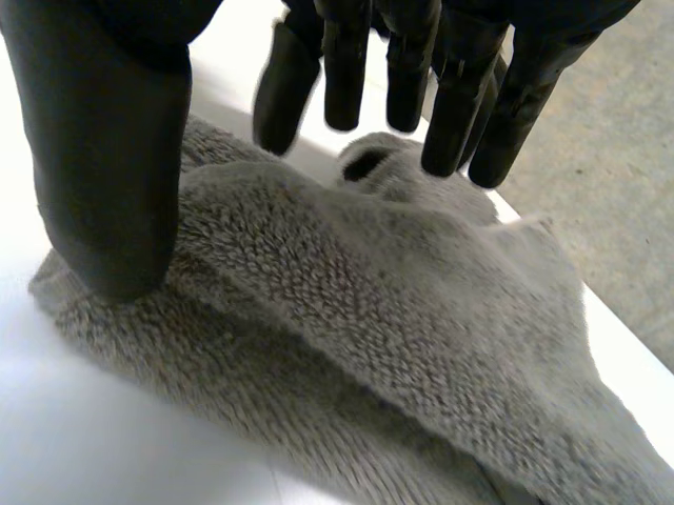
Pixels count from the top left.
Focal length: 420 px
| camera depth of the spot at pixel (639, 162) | 53 cm. |
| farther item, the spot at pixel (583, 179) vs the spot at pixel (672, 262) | The spot at pixel (583, 179). |
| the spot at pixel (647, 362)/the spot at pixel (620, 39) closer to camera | The spot at pixel (647, 362). |
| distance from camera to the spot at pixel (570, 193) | 59 cm. |
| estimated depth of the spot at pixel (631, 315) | 51 cm. |
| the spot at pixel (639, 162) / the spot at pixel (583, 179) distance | 7 cm. |
